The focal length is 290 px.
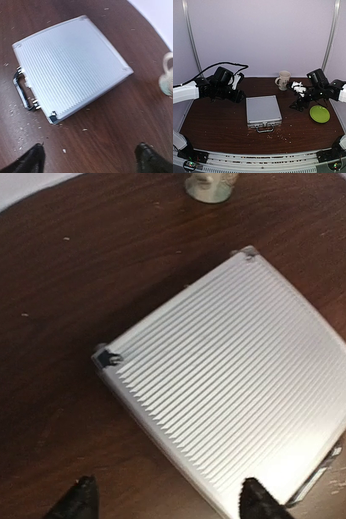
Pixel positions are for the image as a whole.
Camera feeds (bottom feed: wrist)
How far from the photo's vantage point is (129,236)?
0.364 m

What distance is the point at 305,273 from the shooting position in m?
0.371

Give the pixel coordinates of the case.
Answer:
[235, 388]

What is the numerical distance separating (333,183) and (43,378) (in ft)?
2.125

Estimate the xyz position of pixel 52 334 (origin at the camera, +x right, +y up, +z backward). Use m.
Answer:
(-0.138, 0.013, -0.306)

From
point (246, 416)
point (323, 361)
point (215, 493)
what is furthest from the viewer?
point (323, 361)

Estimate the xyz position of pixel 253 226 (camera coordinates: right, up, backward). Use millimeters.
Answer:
(121, 179, -393)

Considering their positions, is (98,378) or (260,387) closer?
(260,387)

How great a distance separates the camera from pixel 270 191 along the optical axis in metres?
0.433

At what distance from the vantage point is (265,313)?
0.873 feet

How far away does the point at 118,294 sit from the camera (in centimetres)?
33.1

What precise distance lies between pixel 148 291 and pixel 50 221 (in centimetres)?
19.4

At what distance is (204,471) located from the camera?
211 millimetres

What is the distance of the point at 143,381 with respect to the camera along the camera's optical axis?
0.763 ft

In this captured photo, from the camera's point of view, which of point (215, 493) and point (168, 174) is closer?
point (215, 493)

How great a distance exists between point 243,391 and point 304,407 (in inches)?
2.41

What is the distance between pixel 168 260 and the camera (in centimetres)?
35.4

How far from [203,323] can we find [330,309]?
0.216 meters
